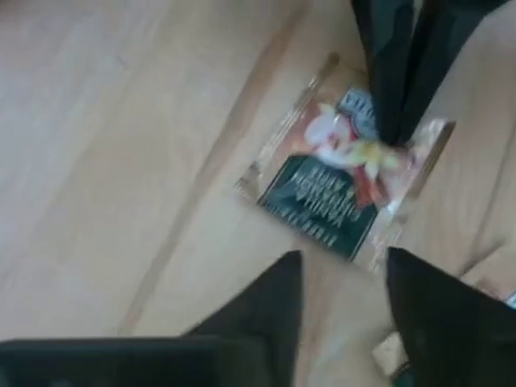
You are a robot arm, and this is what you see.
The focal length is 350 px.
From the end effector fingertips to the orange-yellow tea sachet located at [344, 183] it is 1.8 inches.
